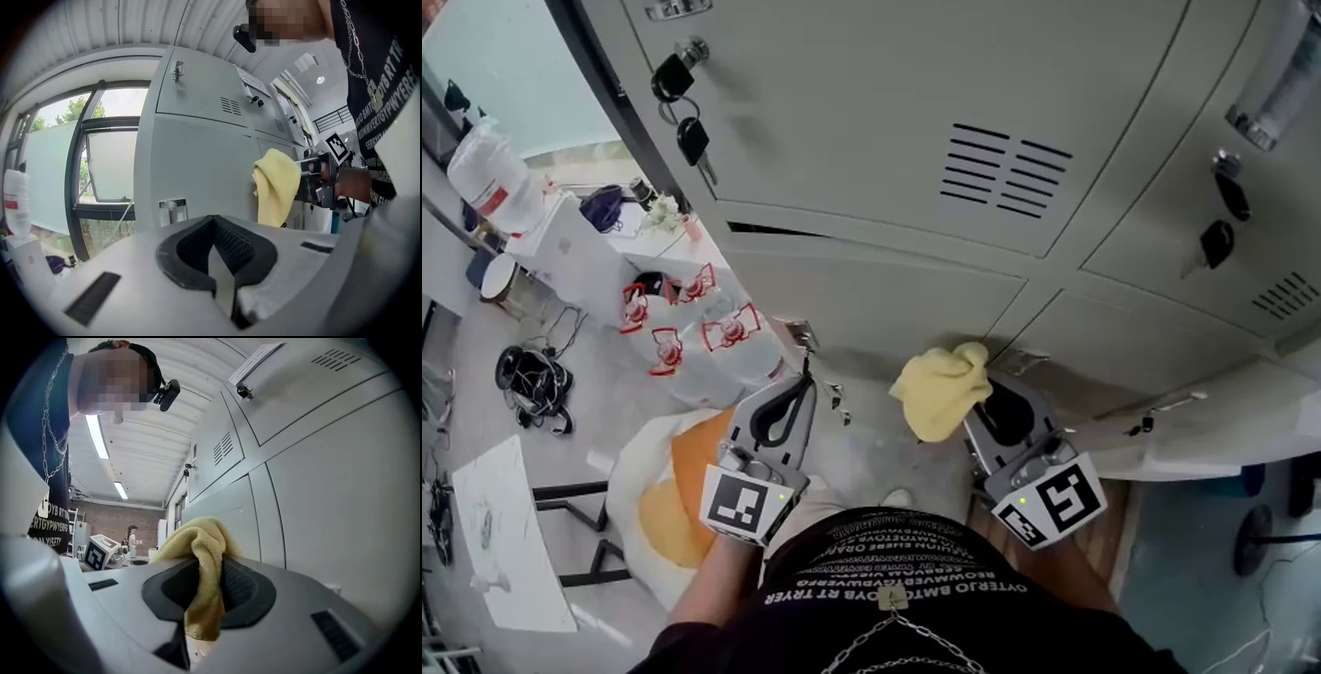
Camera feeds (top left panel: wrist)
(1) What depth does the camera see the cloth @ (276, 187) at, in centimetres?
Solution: Looks like 14.9 centimetres.
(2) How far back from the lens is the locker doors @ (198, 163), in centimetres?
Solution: About 19.2 centimetres from the camera.
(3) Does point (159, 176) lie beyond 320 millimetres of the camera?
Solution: no
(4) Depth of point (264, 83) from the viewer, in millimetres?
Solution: Point (264, 83) sits about 483 millimetres away.
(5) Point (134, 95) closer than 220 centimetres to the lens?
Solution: yes
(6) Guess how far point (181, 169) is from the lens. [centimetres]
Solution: It's roughly 17.4 centimetres from the lens.
